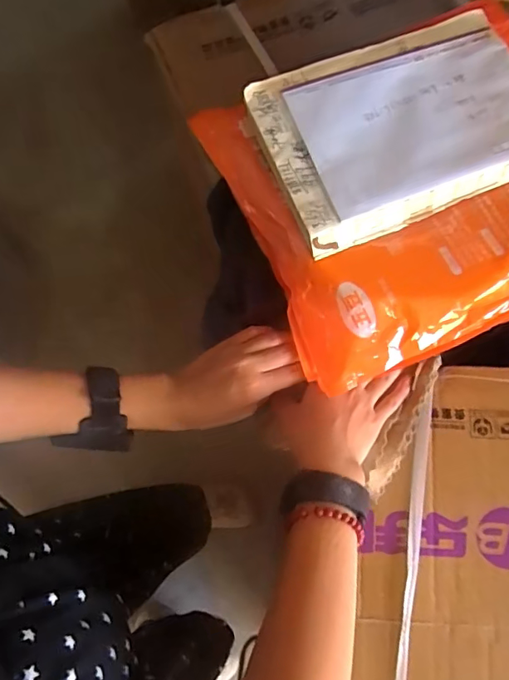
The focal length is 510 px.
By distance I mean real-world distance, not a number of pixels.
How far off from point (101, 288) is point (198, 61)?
1.231m

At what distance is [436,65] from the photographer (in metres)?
0.395

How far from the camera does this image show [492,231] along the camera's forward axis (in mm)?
370

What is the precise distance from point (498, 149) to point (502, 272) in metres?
0.085

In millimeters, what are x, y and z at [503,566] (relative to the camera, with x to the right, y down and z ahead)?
(215, 195, 412)

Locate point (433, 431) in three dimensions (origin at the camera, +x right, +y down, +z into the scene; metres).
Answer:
(0.164, 0.084, 0.450)

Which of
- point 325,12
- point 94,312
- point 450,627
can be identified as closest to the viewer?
point 450,627

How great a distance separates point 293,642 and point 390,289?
0.235 m

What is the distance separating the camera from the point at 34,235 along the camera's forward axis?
1.665m

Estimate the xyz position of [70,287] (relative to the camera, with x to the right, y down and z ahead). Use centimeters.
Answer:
(-57.3, -15.8, 166.4)

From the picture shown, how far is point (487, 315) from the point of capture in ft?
1.354

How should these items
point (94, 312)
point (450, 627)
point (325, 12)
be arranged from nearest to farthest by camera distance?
point (450, 627) < point (325, 12) < point (94, 312)

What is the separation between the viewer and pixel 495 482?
43.6 centimetres

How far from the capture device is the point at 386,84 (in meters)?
0.390

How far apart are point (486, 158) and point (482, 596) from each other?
347 millimetres

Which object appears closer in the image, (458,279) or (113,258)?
(458,279)

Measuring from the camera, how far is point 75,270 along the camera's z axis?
5.573 ft

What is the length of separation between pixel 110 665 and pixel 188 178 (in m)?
1.447

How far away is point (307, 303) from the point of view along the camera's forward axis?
0.376 metres

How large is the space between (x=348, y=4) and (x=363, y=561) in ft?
1.993

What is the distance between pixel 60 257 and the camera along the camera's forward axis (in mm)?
1684

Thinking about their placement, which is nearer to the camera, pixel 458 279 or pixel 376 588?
pixel 458 279

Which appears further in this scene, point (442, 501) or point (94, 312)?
point (94, 312)
